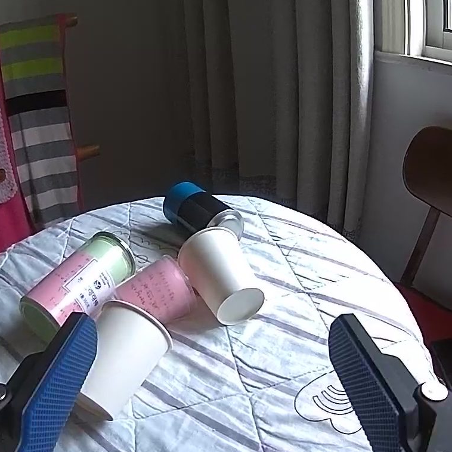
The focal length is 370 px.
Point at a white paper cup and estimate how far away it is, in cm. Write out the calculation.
Pixel: (212, 260)
Edge pixels: (197, 232), (245, 319)
Apparent span = sqrt((245 - 197)^2 + (319 - 232)^2) = 99 px
Actual span: about 10.3 cm
Depth = focal length * actual span / apparent span = 370 * 10.3 / 99 = 38.5 cm
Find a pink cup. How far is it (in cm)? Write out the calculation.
Pixel: (159, 290)
Edge pixels: (140, 270), (173, 320)
Apparent span = sqrt((173 - 140)^2 + (320 - 270)^2) = 60 px
Actual span: about 5.9 cm
Depth = focal length * actual span / apparent span = 370 * 5.9 / 60 = 36.4 cm
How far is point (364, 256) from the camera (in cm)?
44.8
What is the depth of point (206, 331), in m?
0.356
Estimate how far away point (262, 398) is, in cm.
28.1
